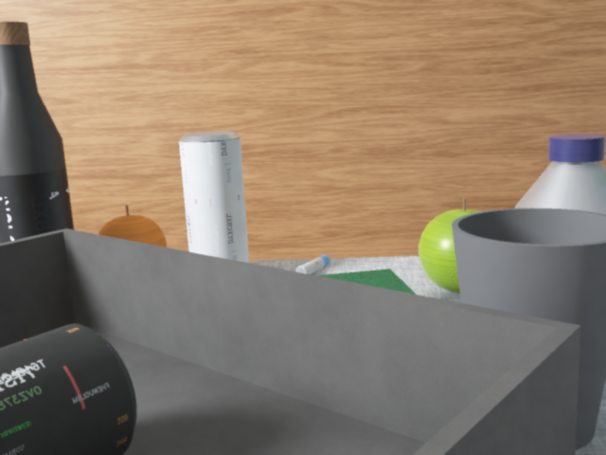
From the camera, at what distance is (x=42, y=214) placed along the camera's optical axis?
536mm

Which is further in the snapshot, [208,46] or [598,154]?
[208,46]

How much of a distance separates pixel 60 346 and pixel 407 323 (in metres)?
0.16

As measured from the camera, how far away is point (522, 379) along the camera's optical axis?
0.23 m

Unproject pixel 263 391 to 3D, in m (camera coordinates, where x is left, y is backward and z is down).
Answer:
(0.023, -0.389, 0.094)

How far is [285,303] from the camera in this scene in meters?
0.37

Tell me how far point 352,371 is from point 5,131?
343mm

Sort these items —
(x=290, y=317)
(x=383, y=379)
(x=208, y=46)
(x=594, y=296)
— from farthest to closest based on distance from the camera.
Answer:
(x=208, y=46) → (x=290, y=317) → (x=383, y=379) → (x=594, y=296)

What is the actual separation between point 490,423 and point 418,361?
109 millimetres

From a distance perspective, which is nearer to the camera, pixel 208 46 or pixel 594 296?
pixel 594 296

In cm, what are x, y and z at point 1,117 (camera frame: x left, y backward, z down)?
(23.4, -52.3, -8.6)

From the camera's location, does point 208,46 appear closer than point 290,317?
No

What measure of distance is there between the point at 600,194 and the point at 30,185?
1.344 feet

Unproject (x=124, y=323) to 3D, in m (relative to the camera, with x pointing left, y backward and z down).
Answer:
(0.126, -0.475, 0.068)

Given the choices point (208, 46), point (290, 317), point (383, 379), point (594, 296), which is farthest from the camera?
point (208, 46)

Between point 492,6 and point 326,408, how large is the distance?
0.68 metres

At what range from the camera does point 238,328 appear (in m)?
0.40

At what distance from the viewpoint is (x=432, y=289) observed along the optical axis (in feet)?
1.85

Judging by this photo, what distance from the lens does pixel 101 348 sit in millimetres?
303

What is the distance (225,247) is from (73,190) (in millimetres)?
470

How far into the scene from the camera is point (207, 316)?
41.4 centimetres

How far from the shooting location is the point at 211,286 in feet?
1.33

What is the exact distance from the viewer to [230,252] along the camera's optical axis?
1.932ft
